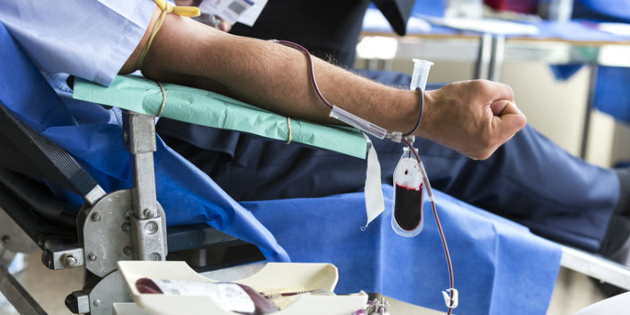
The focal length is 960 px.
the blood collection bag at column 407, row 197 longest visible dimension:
94mm
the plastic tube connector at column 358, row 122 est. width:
12mm
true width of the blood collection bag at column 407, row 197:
29mm
